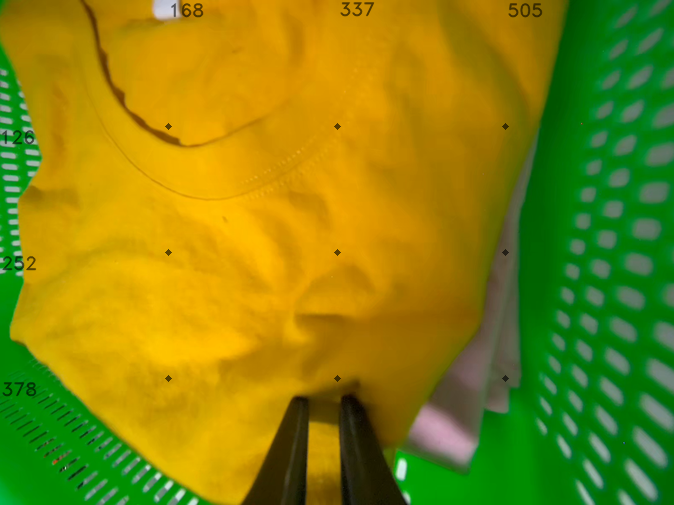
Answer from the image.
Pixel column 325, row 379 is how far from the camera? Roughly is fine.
10 cm
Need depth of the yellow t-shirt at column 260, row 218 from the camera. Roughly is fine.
10 cm
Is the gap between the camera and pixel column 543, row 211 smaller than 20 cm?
yes
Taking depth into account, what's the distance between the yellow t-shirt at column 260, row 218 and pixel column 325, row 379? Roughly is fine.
6 cm
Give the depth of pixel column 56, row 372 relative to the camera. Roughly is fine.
15 cm
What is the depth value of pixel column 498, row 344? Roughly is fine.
12 cm
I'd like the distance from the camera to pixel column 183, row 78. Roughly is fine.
11 cm
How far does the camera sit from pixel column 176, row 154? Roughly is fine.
11 cm
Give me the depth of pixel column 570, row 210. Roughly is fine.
10 cm
